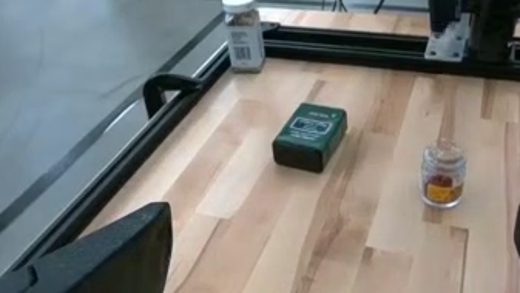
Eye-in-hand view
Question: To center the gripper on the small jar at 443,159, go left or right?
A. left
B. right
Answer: B. right

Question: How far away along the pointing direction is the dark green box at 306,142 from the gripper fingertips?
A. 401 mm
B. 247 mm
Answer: A. 401 mm

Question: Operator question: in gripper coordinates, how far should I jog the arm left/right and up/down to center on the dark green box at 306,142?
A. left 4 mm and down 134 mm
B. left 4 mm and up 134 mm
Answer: A. left 4 mm and down 134 mm

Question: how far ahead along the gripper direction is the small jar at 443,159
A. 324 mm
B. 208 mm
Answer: A. 324 mm

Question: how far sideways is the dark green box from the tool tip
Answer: Left 4 mm

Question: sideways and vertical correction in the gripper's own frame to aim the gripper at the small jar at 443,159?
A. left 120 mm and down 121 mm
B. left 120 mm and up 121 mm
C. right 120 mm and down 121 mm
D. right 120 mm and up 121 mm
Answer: C. right 120 mm and down 121 mm

